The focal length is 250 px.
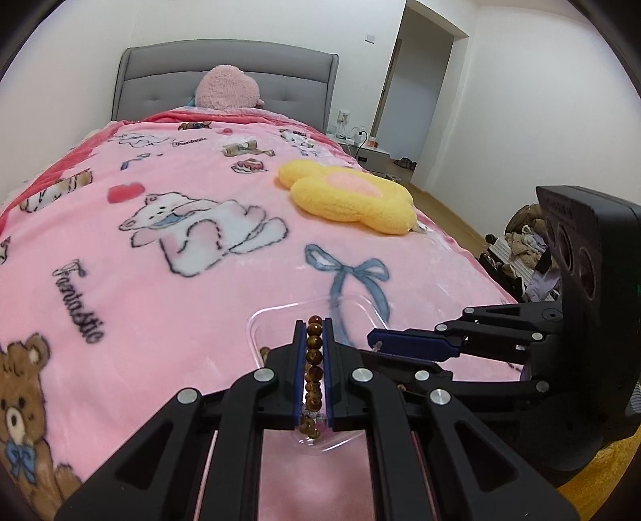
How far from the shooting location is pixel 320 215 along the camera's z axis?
0.43 metres

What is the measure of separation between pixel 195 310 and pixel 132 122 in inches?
55.28

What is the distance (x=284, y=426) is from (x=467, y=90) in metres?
2.88

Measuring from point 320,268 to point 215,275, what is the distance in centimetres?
13.3

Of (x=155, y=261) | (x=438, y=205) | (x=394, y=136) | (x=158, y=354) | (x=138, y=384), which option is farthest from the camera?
(x=394, y=136)

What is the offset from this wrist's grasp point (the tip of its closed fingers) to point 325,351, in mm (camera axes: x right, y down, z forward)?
(3, -2, -36)

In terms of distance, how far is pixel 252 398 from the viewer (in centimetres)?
6.7

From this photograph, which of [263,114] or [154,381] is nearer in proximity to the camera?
[154,381]

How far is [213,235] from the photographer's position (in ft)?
1.04

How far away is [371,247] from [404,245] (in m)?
0.08

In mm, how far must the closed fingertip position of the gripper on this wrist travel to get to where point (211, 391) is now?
108

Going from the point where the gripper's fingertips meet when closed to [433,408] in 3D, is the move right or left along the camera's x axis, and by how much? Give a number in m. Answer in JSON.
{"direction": "right", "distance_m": 0.033}

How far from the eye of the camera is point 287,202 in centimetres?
45.6

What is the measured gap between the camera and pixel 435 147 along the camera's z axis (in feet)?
7.17

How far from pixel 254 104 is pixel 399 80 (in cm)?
279.1

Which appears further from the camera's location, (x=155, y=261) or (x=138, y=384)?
(x=155, y=261)

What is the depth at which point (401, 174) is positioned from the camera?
3.04 meters

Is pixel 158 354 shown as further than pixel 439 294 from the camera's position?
No

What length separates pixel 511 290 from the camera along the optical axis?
1.14m

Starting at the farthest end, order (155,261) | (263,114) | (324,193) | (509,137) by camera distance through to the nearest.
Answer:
(509,137) > (263,114) > (324,193) > (155,261)

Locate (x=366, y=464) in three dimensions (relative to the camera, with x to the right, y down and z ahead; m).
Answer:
(0.038, 0.150, 0.143)

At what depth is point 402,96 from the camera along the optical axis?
112.39 inches

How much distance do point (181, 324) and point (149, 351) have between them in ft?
0.14

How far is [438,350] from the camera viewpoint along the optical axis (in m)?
0.13

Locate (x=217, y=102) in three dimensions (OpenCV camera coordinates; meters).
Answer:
(-0.588, -0.980, 1.115)

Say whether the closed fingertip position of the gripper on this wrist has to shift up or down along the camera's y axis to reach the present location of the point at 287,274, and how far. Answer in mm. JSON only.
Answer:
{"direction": "up", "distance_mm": 28}

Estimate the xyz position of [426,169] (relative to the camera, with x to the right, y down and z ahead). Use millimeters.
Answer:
(1206, -1103, 2381)
